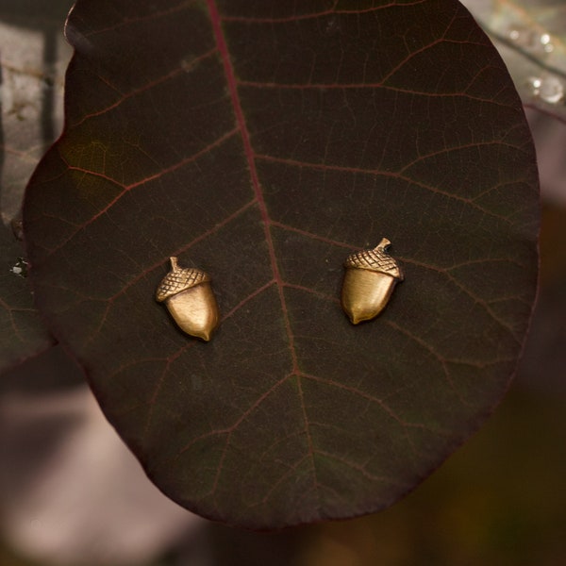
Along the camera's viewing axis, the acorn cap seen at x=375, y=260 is 5 in out.
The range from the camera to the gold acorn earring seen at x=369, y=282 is 5 in.
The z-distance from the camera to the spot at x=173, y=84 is 5 in.
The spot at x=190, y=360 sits 5 in from the camera.
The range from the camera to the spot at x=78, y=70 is 5 in.
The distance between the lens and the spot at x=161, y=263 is 5 in.
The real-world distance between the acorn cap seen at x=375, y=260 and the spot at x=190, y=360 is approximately 1 in.
